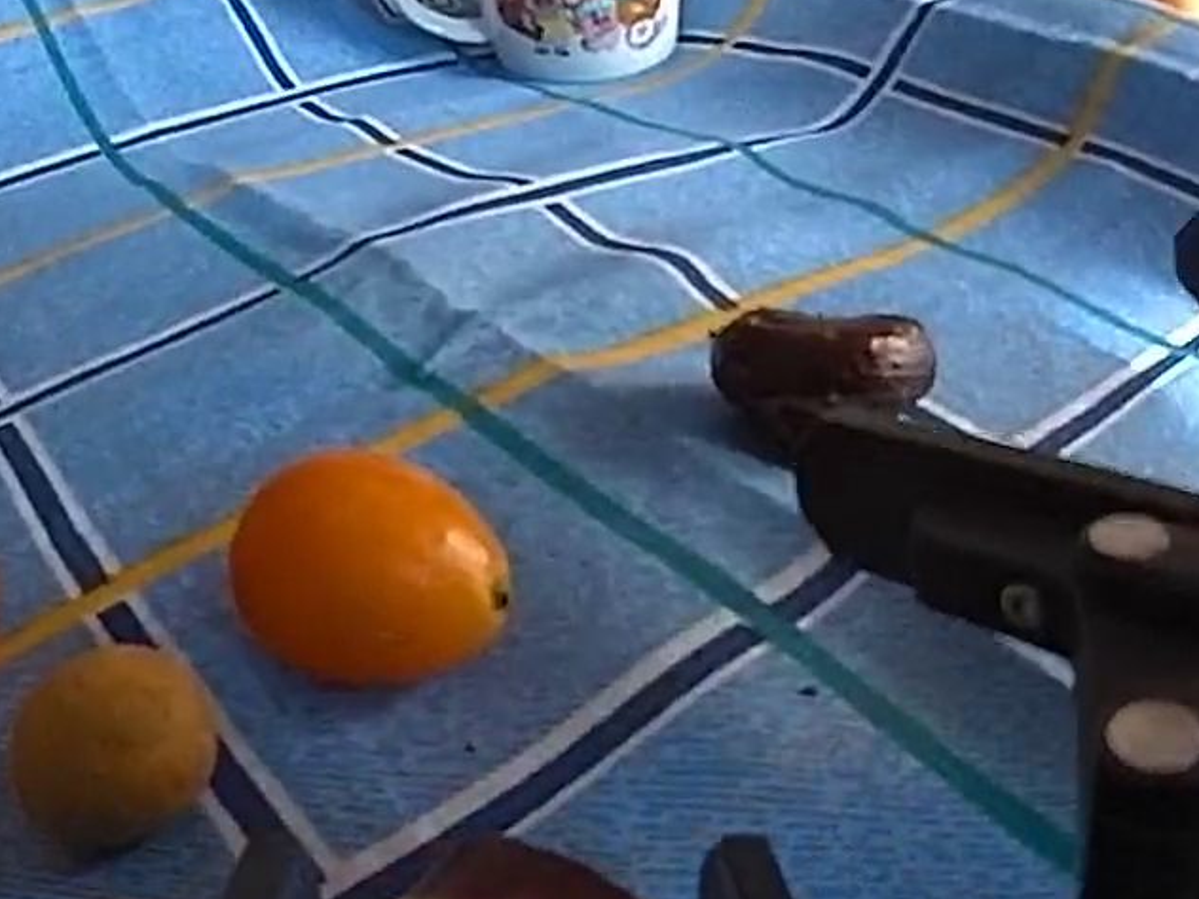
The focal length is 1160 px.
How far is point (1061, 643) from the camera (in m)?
0.098
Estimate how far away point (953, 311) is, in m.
0.258
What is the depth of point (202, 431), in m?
0.227
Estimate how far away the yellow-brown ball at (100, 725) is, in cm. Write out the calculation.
Actual size ~ 2.6 cm
Opposite edges: (66, 661), (159, 833)
Size in pixels = sqrt((159 - 66)**2 + (833 - 661)**2) = 196 px
Depth = focal length * actual size / size in pixels = 1160 * 2.6 / 196 = 15.4 cm
